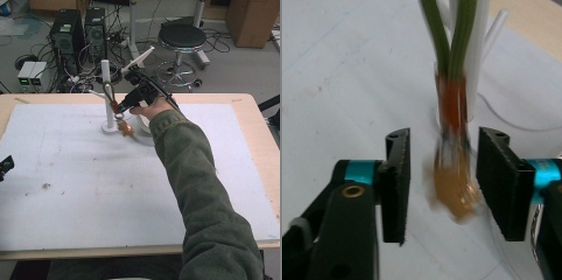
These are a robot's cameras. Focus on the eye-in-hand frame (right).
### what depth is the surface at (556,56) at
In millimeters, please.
Approx. 277 millimeters

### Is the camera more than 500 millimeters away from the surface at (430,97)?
No

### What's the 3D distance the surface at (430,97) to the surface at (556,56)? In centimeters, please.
Approx. 14.4 centimeters

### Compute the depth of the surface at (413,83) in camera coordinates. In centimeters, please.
Approx. 29.3 centimeters

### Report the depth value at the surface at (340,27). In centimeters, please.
Approx. 33.4 centimeters

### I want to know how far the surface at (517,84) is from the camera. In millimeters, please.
Approx. 273 millimeters

